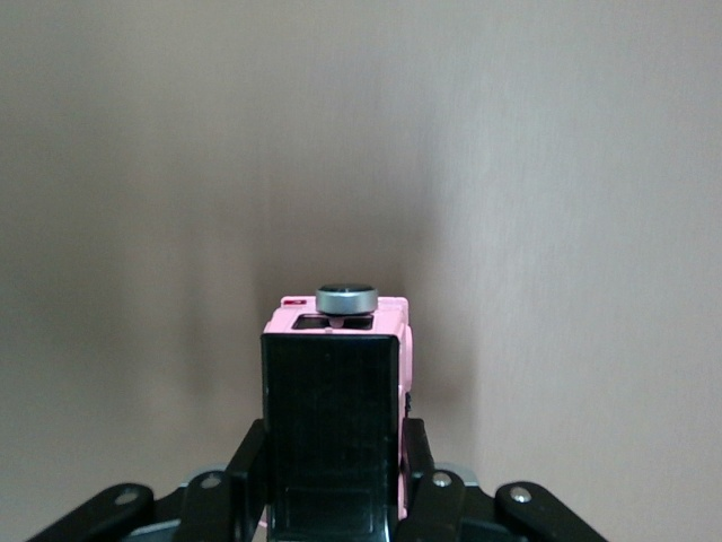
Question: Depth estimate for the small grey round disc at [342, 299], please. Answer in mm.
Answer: 142

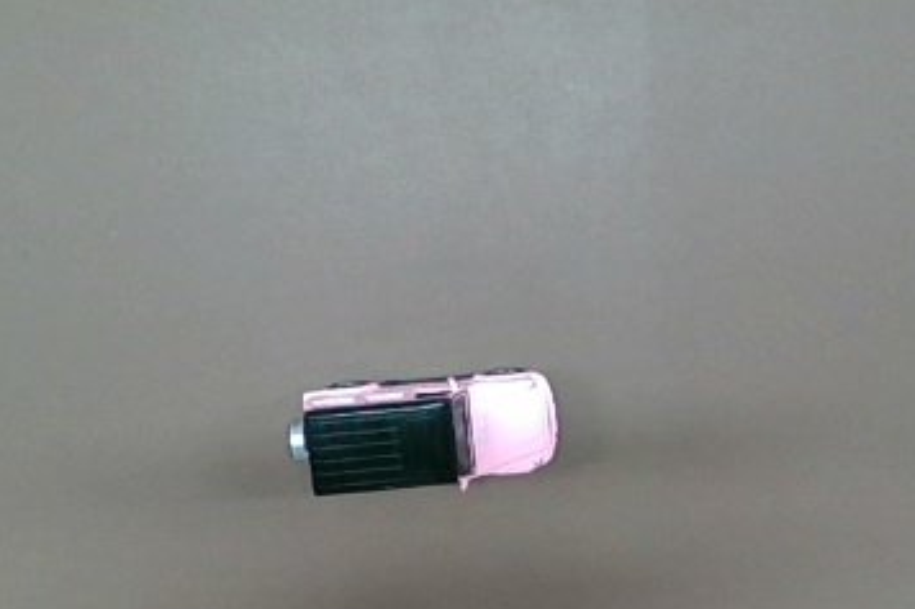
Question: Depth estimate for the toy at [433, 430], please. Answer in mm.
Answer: 471

